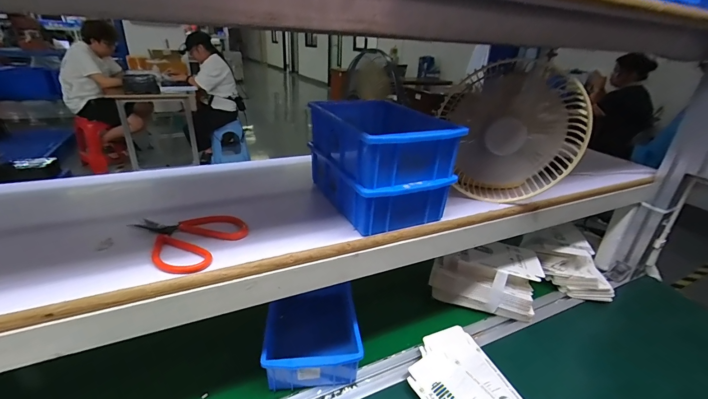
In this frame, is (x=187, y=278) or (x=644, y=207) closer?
(x=187, y=278)

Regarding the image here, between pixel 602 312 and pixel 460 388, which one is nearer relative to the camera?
pixel 460 388

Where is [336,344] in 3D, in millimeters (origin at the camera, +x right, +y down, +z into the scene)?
(-30, 246, 554)

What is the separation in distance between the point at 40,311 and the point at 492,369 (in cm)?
52.4

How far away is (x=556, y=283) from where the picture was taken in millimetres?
653

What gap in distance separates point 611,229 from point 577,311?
0.756 feet

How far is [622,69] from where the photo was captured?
1.902 meters

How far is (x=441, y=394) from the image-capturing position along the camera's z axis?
43.7 cm

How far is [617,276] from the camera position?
708 mm

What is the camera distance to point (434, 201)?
0.409 metres

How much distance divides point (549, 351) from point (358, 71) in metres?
0.975

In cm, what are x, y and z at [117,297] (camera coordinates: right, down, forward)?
(-20.6, 8.5, 28.5)

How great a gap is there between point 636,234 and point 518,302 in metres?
0.379

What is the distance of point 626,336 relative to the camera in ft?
1.834

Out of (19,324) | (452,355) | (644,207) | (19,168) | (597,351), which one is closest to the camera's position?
(19,324)

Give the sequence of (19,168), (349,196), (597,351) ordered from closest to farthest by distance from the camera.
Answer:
(349,196) < (597,351) < (19,168)

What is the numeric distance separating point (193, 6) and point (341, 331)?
49.4cm

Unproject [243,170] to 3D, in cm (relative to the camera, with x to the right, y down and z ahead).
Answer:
(-17.3, -4.6, 51.0)

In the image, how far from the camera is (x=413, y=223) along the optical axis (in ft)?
1.347

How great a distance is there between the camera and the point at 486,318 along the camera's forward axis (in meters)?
0.587

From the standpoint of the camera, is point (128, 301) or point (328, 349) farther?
point (328, 349)

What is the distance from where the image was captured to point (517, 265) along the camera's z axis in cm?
59.0

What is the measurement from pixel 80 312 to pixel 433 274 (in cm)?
50.5
